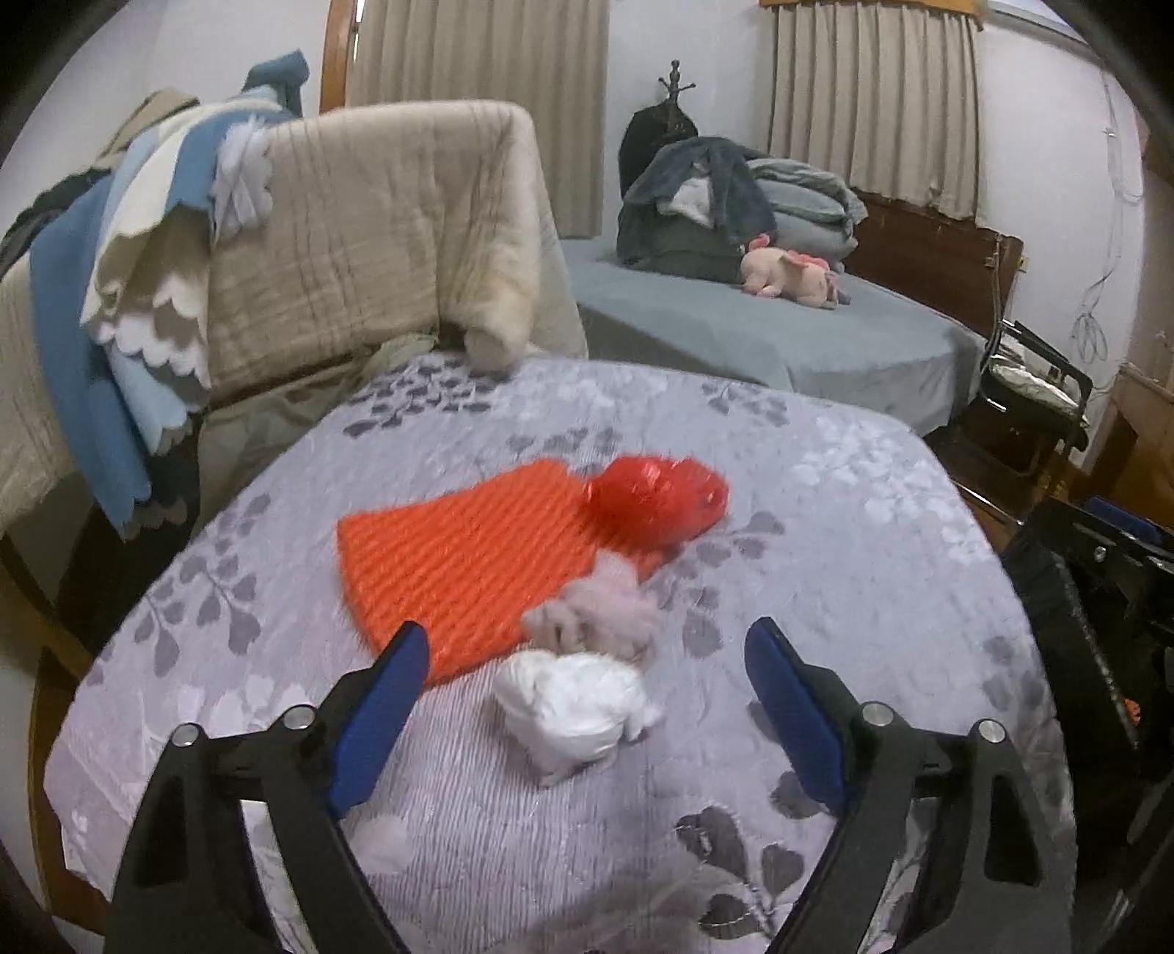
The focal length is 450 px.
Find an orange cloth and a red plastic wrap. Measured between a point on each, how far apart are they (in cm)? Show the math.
Orange cloth: pixel (458, 564), depth: about 19.9 cm
Red plastic wrap: pixel (658, 501), depth: about 20.9 cm
Offset across the image: about 9.6 cm
Depth offset = 20.9 - 19.9 = 1.0 cm
Straight-line distance = sqrt(offset across the image^2 + depth offset^2) = sqrt(9.6^2 + 1.0^2) = 9.7 cm
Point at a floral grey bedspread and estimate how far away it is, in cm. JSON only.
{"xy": [690, 842], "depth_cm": 12.2}
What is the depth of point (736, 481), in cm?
29.7
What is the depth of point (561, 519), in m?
0.235
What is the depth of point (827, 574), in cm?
23.0
